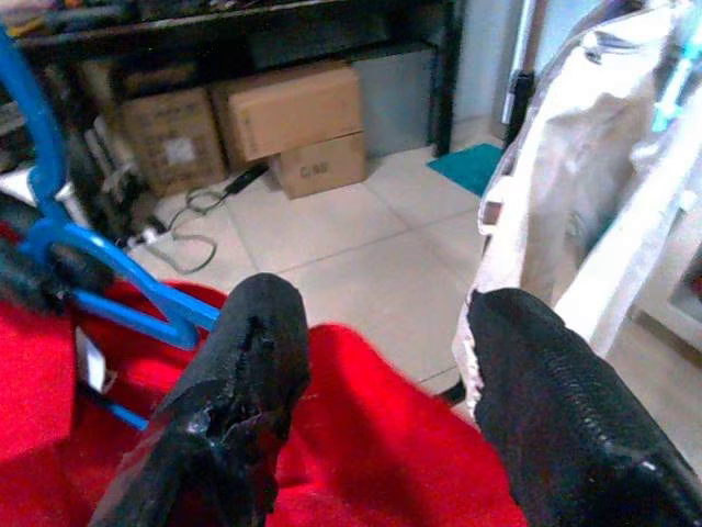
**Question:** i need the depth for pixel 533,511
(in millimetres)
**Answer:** About 69 millimetres.

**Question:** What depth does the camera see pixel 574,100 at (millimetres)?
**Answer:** About 397 millimetres.

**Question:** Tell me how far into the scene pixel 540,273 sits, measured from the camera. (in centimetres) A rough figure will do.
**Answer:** About 51 centimetres.

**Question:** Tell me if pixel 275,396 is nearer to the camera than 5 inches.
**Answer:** Yes.

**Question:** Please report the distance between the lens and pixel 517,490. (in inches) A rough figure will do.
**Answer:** About 3 inches.

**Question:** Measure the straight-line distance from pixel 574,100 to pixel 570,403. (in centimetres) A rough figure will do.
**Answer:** About 41 centimetres.

